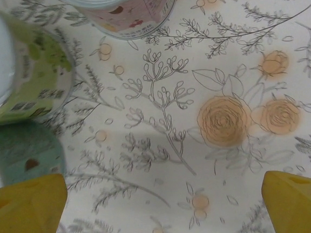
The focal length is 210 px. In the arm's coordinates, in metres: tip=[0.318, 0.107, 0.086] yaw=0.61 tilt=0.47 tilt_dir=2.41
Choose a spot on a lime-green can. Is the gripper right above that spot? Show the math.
Lime-green can: at (36, 76)
Going straight down, the gripper lands at: (174, 151)
Gap right in the image ~ -0.080 m
Gap up in the image ~ 0.053 m
Image right, in the arm's axes = (cos(yaw), sin(yaw)) = (cos(0.61), sin(0.61)) = (0.820, 0.573)
Image up, in the arm's axes = (-sin(yaw), cos(yaw)) = (-0.573, 0.820)
Move = gap right * image right + gap up * image up = -0.080 * (0.820, 0.573) + 0.053 * (-0.573, 0.820) = (-0.096, -0.002) m
New position = tip + move = (0.318, 0.107) + (-0.096, -0.002) = (0.222, 0.105) m
Length of the move = sqrt((-0.096)**2 + (-0.002)**2) = 0.096 m
Lined up (within 0.02 m)? 0.096 >= 0.02, so no
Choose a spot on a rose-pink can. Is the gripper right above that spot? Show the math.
Rose-pink can: at (133, 1)
Going straight down, the gripper lands at: (174, 151)
Gap right in the image ~ -0.017 m
Gap up in the image ~ 0.090 m
Image right, in the arm's axes = (cos(yaw), sin(yaw)) = (cos(0.61), sin(0.61)) = (0.820, 0.573)
Image up, in the arm's axes = (-sin(yaw), cos(yaw)) = (-0.573, 0.820)
Move = gap right * image right + gap up * image up = -0.017 * (0.820, 0.573) + 0.090 * (-0.573, 0.820) = (-0.066, 0.064) m
New position = tip + move = (0.318, 0.107) + (-0.066, 0.064) = (0.252, 0.171) m
Length of the move = sqrt((-0.066)**2 + 0.064**2) = 0.092 m
Lined up (within 0.02 m)? 0.092 >= 0.02, so no
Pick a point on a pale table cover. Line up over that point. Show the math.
Pale table cover: at (225, 55)
Going straight down, the gripper lands at: (174, 151)
Gap right in the image ~ 0.040 m
Gap up in the image ~ 0.072 m
Image right, in the arm's axes = (cos(yaw), sin(yaw)) = (cos(0.61), sin(0.61)) = (0.820, 0.573)
Image up, in the arm's axes = (-sin(yaw), cos(yaw)) = (-0.573, 0.820)
Move = gap right * image right + gap up * image up = 0.040 * (0.820, 0.573) + 0.072 * (-0.573, 0.820) = (-0.008, 0.082) m
New position = tip + move = (0.318, 0.107) + (-0.008, 0.082) = (0.310, 0.189) m
Length of the move = sqrt((-0.008)**2 + 0.082**2) = 0.082 m
Lined up before the move (within 0.02 m)? 0.082 >= 0.02, so no
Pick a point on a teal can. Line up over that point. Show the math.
Teal can: at (20, 152)
Going straight down, the gripper lands at: (174, 151)
Gap right in the image ~ -0.095 m
Gap up in the image ~ 0.007 m
Image right, in the arm's axes = (cos(yaw), sin(yaw)) = (cos(0.61), sin(0.61)) = (0.820, 0.573)
Image up, in the arm's axes = (-sin(yaw), cos(yaw)) = (-0.573, 0.820)
Move = gap right * image right + gap up * image up = -0.095 * (0.820, 0.573) + 0.007 * (-0.573, 0.820) = (-0.082, -0.049) m
New position = tip + move = (0.318, 0.107) + (-0.082, -0.049) = (0.236, 0.058) m
Length of the move = sqrt((-0.082)**2 + (-0.049)**2) = 0.096 m
Lined up before the move (within 0.02 m)? 0.096 >= 0.02, so no
